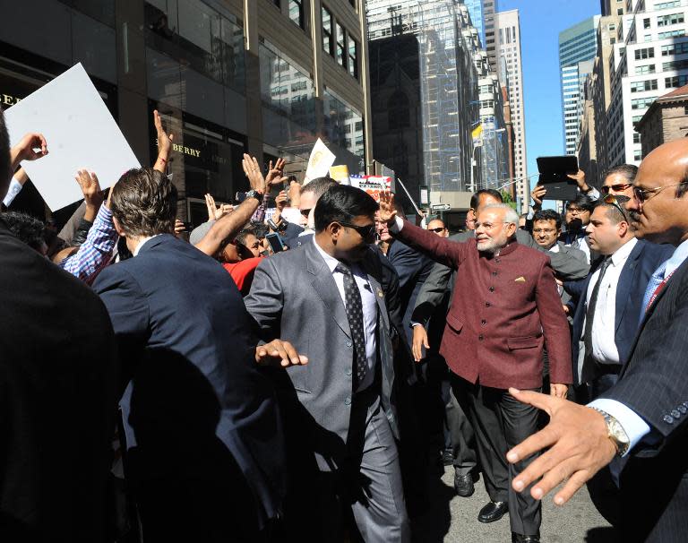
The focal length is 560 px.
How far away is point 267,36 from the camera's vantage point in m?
16.8

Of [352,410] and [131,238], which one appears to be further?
[352,410]

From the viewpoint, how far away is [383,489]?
3109 millimetres

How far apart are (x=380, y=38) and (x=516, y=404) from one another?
148 ft

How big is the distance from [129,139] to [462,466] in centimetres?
853

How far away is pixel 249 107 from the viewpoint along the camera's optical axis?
15367 millimetres

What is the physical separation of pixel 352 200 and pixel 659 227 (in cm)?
161

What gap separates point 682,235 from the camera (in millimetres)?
2023

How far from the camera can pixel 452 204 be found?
4656cm

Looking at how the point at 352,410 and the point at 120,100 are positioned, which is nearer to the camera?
the point at 352,410

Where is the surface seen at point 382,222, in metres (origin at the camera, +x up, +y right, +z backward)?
(0.38, 0.29, -4.27)

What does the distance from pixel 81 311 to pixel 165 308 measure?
2.67 feet

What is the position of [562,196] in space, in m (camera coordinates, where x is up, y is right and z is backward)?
(0.98, 2.86, -7.29)

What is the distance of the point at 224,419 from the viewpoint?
7.17 feet

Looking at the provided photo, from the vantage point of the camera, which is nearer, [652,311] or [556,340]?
[652,311]

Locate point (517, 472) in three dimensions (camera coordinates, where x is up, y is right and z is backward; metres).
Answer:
(-1.36, 1.17, -3.75)

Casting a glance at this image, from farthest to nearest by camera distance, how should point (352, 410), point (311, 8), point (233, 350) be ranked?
point (311, 8) → point (352, 410) → point (233, 350)

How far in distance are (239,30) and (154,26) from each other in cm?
418

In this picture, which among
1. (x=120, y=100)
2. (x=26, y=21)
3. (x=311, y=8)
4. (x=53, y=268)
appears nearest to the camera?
(x=53, y=268)

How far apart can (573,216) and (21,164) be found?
21.3 feet

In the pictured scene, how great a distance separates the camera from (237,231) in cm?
323

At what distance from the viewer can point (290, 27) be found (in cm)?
1861

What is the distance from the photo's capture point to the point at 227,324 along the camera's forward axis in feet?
7.50
